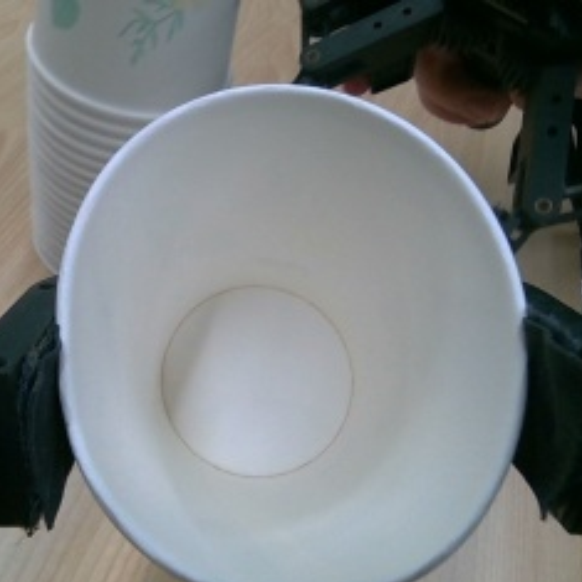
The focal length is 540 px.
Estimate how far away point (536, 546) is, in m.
0.229
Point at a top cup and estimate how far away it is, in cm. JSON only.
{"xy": [137, 53], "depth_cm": 15.7}
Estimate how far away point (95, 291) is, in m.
0.088
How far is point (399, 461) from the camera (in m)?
0.094
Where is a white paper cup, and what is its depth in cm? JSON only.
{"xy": [291, 288], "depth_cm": 13.2}
